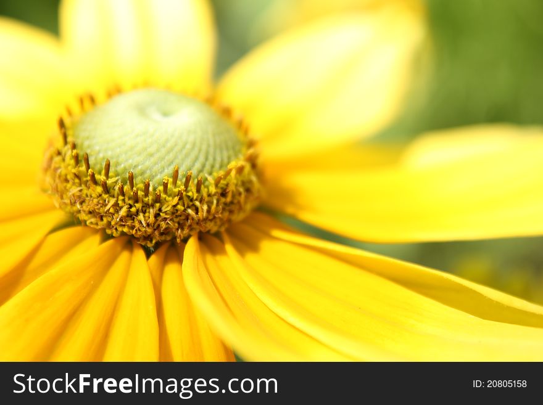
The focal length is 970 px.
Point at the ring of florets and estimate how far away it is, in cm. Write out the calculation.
Position in the image: (147, 198)
Edge pixels: (45, 179), (258, 198)
Apparent size = √((258 - 45)² + (198 - 179)²) = 214 px
Real size ≈ 1.9 cm
Distance = focal length × real size / apparent size = 970 × 1.9 / 214 = 8.6 cm
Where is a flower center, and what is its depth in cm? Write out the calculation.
Position in the image: (152, 166)
Edge pixels: (47, 159), (256, 172)
Apparent size = √((256 - 47)² + (172 - 159)²) = 209 px
Real size ≈ 1.9 cm
Distance = focal length × real size / apparent size = 970 × 1.9 / 209 = 8.8 cm
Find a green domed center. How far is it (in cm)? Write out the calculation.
Position in the image: (157, 135)
Edge pixels: (73, 130), (242, 142)
Apparent size = √((242 - 73)² + (142 - 130)²) = 169 px
Real size ≈ 1.5 cm
Distance = focal length × real size / apparent size = 970 × 1.5 / 169 = 8.6 cm
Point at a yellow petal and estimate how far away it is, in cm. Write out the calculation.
Position in the image: (327, 81)
Edge pixels: (244, 116), (423, 36)
Apparent size = √((423 - 244)² + (116 - 36)²) = 196 px
Real size ≈ 2.3 cm
Distance = focal length × real size / apparent size = 970 × 2.3 / 196 = 11.4 cm
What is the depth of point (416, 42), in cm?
11.4
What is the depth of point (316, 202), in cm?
9.8
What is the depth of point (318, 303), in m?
0.081
